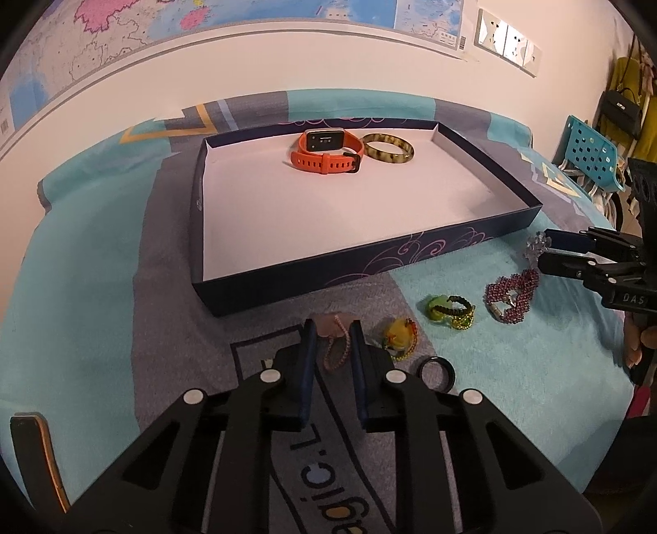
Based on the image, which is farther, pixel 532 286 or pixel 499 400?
pixel 532 286

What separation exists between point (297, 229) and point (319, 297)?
2.16 inches

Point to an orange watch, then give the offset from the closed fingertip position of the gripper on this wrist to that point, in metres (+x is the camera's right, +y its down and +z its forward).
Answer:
[327, 154], offset (-0.003, -0.131, 0.076)

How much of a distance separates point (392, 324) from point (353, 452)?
6.8cm

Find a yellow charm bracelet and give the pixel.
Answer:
(398, 339)

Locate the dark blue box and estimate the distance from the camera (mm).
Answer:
(288,275), 123 mm

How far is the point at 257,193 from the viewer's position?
0.197 m

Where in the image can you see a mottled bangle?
[388, 150]

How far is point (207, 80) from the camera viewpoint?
0.237m

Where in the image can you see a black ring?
(437, 372)

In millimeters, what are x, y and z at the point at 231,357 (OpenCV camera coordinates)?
(-51, 47, 116)

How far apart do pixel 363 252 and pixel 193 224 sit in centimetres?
9.9

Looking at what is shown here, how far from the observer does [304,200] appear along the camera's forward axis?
19.4 cm

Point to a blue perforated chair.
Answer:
[591, 156]

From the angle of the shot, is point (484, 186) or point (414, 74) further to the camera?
point (414, 74)

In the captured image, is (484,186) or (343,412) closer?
(343,412)

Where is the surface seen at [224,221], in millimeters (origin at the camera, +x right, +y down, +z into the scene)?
(-79, -32, 174)

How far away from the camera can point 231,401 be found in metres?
0.065

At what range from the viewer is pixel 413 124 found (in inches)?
11.03

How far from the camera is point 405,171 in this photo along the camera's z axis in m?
0.238

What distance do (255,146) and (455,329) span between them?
0.244m

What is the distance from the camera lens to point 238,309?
13.0cm

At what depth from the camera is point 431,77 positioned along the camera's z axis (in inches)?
12.66
